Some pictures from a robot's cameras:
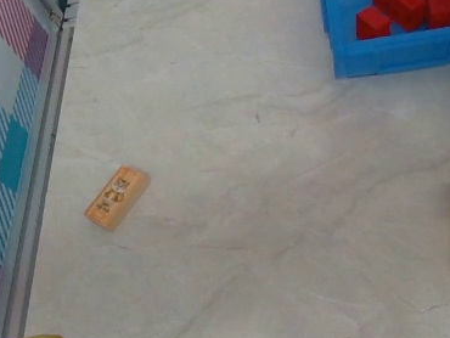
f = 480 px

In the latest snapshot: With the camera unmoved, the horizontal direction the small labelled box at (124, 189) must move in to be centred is right.
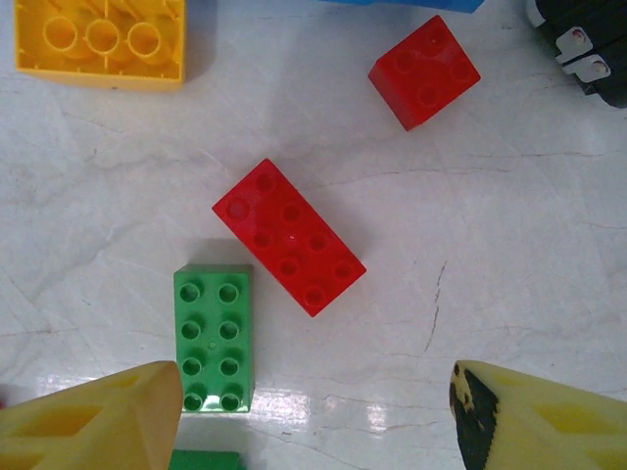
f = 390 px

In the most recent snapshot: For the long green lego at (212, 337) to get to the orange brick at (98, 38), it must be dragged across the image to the left.
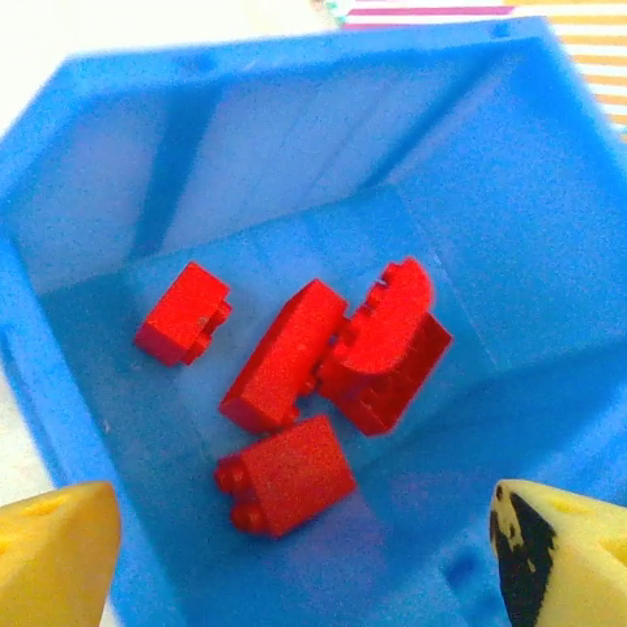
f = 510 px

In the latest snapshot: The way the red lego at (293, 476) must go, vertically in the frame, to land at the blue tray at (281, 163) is up.
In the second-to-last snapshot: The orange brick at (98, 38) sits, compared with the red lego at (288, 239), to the left in the photo.
